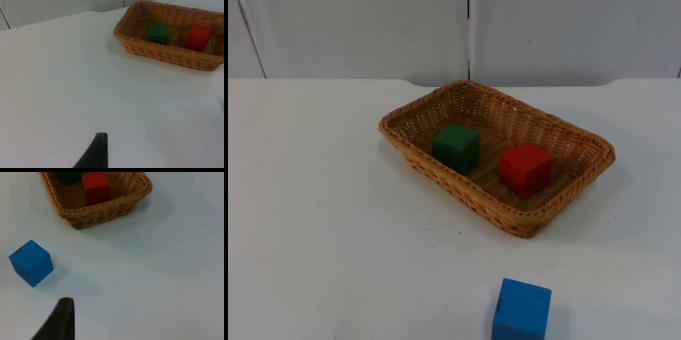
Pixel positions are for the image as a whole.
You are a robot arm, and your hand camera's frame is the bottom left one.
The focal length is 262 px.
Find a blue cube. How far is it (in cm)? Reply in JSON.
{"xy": [32, 262], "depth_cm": 42.3}
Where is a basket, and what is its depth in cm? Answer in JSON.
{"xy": [94, 215], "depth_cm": 49.5}
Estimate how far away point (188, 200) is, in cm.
56.1
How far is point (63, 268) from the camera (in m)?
0.471
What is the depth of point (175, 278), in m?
0.442
